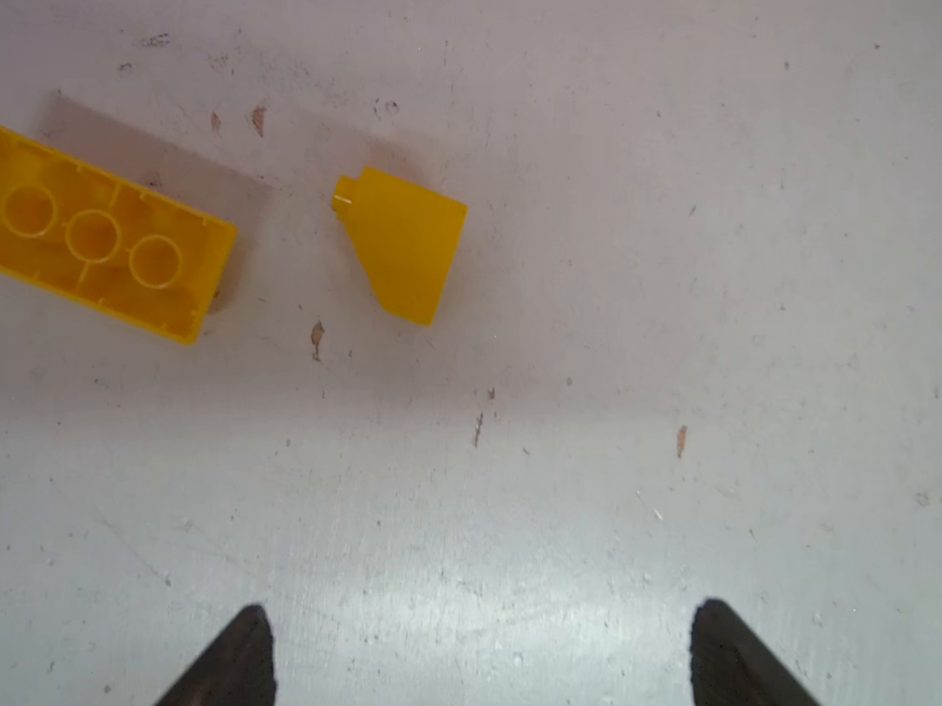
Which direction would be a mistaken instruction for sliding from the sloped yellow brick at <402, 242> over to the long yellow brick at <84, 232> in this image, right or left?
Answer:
right
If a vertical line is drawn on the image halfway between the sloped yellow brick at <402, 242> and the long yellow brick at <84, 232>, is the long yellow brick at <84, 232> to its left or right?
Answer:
left
